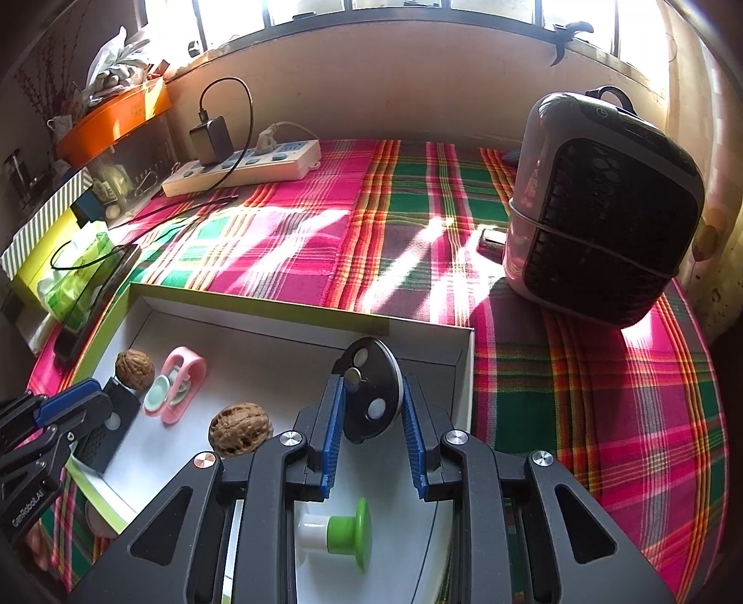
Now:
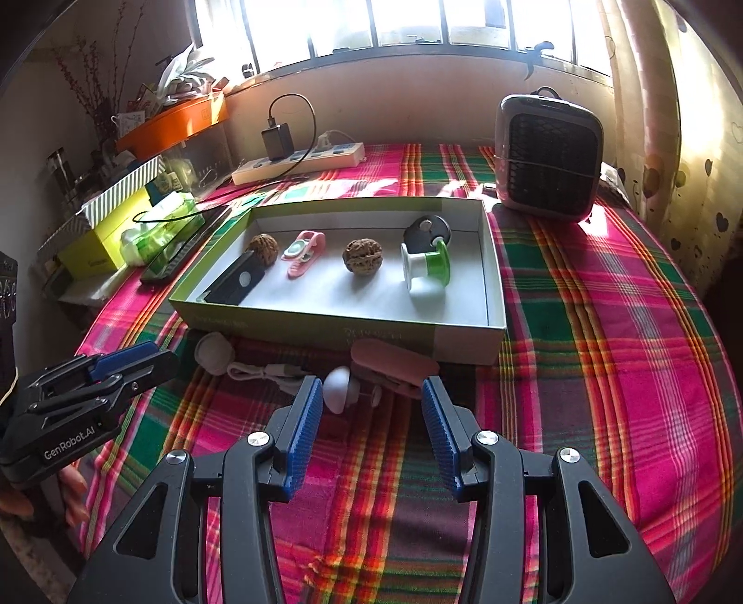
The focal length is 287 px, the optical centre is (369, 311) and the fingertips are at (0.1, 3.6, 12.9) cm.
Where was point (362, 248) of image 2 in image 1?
[232, 437]
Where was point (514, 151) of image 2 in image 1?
[551, 210]
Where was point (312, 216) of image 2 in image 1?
[199, 309]
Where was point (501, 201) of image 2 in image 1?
[509, 280]
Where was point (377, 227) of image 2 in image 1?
[292, 339]
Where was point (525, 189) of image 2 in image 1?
[553, 278]
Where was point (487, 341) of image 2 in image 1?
out of view
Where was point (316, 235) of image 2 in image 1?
[189, 363]
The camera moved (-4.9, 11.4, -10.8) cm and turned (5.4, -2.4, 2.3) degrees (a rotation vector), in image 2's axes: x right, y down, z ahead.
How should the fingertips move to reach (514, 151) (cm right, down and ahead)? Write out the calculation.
Match in image 1: (551, 210)
Lens distortion: too large to triangulate
Depth by eye ≈ 22.1 cm
Right of the camera ≈ 14.2 cm
Down from the camera ≈ -15.6 cm
From the fingertips = (right, down, depth) − fingertips = (14.2, -15.6, 22.1) − (0.1, 3.6, 12.9) = (14.1, -19.2, 9.2) cm
Between the fingers? no
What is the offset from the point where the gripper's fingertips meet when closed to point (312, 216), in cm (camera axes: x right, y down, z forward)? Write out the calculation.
Match in image 1: (199, 309)
Lens distortion: noticeable, but triangulation still works here
Without the rotation = (199, 309) rotated by (-5.4, 2.4, -2.3) degrees = (215, 342)
Disparity in y = 342 − 216 = 126 px
Pixels from centre = 342 − 311 = 31 px
Depth = (focal length × move down − pixels from centre × move ahead) / disparity = (287 × 11.4 − 31 × (-10.8)) / 126 = (3271.8 − (-334.8)) / 126 = 3606.6 / 126 = 28.6 cm
Right of the camera ≈ -6.0 cm
Down from the camera ≈ -10.1 cm
From the fingertips = (right, down, depth) − fingertips = (-6.0, -10.1, 28.6) − (0.1, 3.6, 12.9) = (-6.1, -13.7, 15.7) cm
Between the fingers? no
